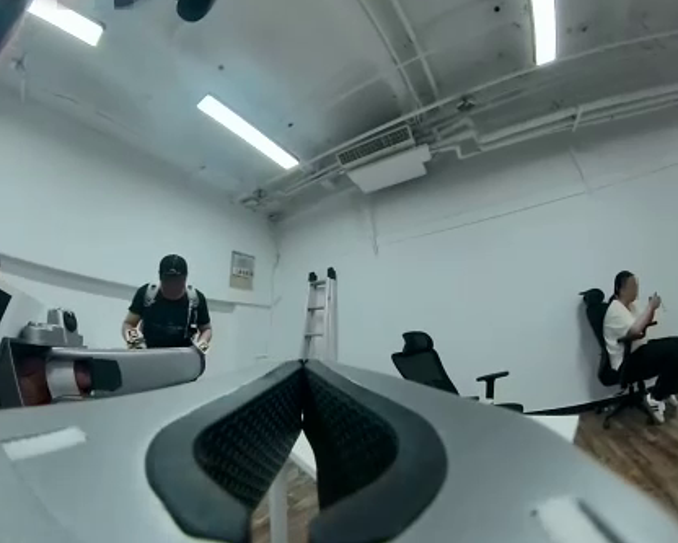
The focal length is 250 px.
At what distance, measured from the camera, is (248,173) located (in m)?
3.129

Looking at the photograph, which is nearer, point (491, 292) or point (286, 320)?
point (491, 292)

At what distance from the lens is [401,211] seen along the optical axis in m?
3.008

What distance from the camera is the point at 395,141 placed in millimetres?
2264

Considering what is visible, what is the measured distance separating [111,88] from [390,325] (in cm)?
394.4

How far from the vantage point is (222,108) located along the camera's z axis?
1554mm

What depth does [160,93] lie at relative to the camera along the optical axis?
1.667 meters

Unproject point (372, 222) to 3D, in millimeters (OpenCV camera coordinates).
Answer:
(447, -637, 3188)

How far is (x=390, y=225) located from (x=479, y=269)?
46.21 inches

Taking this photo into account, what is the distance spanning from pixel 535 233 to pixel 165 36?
388.5cm

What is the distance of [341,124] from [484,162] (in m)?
1.746

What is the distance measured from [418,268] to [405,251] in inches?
9.88

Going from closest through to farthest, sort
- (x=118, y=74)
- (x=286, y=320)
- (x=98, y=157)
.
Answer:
(x=118, y=74) → (x=98, y=157) → (x=286, y=320)

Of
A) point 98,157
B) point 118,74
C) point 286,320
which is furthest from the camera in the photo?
point 286,320

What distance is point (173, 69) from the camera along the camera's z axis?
1479 millimetres

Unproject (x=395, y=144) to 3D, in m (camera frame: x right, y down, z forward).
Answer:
(0.599, -1.272, 2.283)

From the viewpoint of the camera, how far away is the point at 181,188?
103.36 inches

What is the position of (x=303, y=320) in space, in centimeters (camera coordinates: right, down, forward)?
(-47.9, 68.7, 338.9)

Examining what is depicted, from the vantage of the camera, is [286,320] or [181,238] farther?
[286,320]

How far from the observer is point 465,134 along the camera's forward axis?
2140mm

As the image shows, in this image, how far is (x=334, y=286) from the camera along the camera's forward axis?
3.199 meters

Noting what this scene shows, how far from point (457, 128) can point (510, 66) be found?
1032 millimetres
